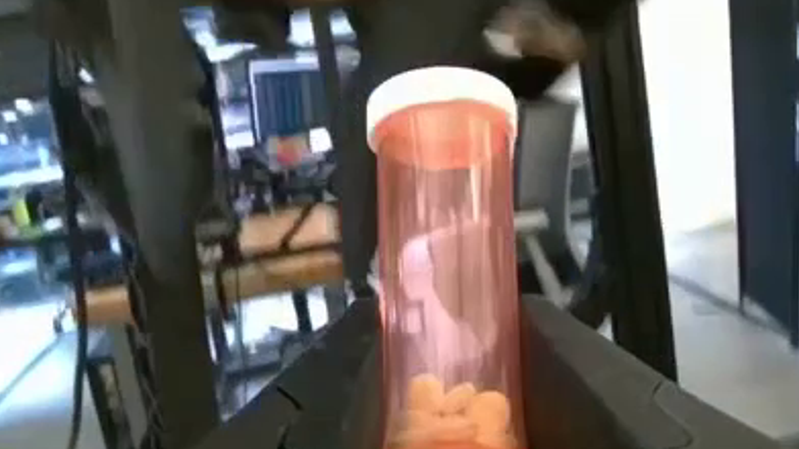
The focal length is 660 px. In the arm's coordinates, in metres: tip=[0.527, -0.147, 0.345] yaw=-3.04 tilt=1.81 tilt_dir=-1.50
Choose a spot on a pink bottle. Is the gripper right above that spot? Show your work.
Pink bottle: pixel (441, 109)
Spot straight below the gripper: (442, 332)
Offset right in the picture ≈ 0.005 m
Offset up in the picture ≈ 0.000 m
Picture right, in the arm's axes = (cos(yaw), sin(yaw)) = (cos(-3.04), sin(-3.04)) = (-0.995, -0.101)
Picture up, in the arm's axes = (-sin(yaw), cos(yaw)) = (0.101, -0.995)
Move = offset right * picture right + offset up * picture up = 0.005 * (-0.995, -0.101) + 0.000 * (0.101, -0.995) = (-0.005, -0.001) m
Target = tip + move = (0.527, -0.147) + (-0.005, -0.001) = (0.522, -0.148) m
Length of the move = sqrt((-0.005)^2 + (-0.001)^2) = 0.005 m
Lined up (within 0.02 m)? 0.005 < 0.02, so yes
